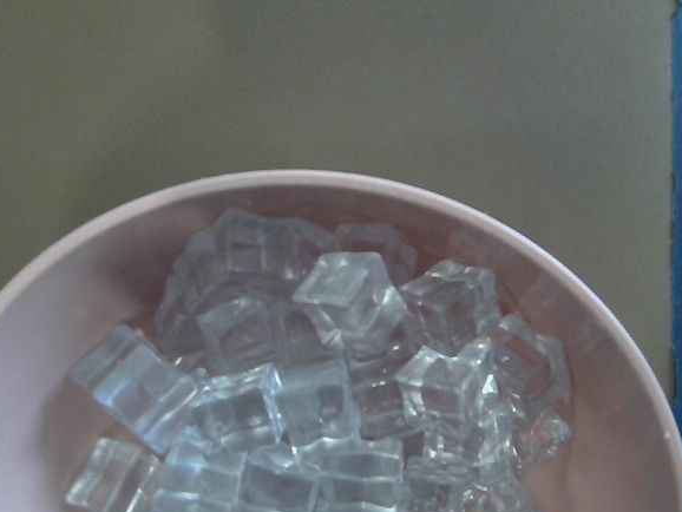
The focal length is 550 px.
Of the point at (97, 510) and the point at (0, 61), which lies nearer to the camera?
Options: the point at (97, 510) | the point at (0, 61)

the point at (97, 510)

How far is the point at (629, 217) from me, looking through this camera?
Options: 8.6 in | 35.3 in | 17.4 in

8.6 in

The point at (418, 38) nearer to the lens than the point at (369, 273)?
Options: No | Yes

No

